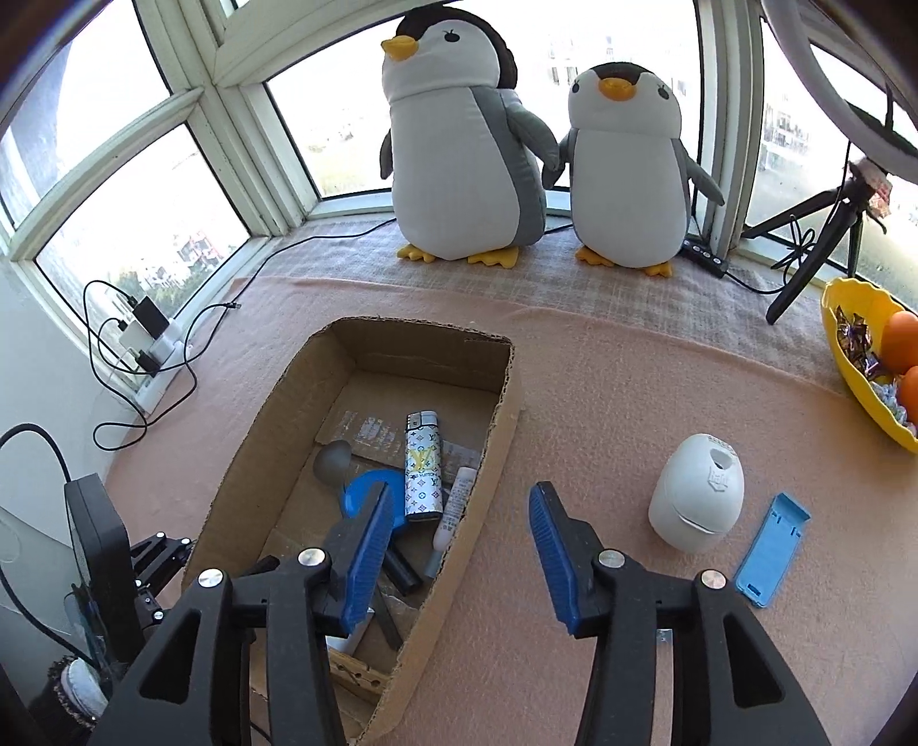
Determine the physical width of the white patterned lighter. Answer in meters.
Answer: Approximately 0.024 m.
Nearer to camera: the white patterned lighter, or the cardboard box?
Answer: The white patterned lighter sits closer.
